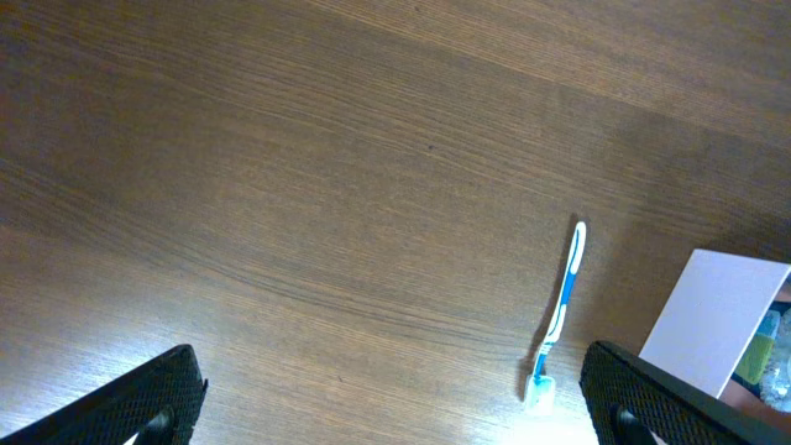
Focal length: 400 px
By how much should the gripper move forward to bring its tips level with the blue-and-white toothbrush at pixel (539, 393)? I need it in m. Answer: 0.207
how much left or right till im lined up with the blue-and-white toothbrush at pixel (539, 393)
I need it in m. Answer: 0.140 right
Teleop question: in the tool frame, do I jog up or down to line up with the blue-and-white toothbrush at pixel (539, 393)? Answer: down
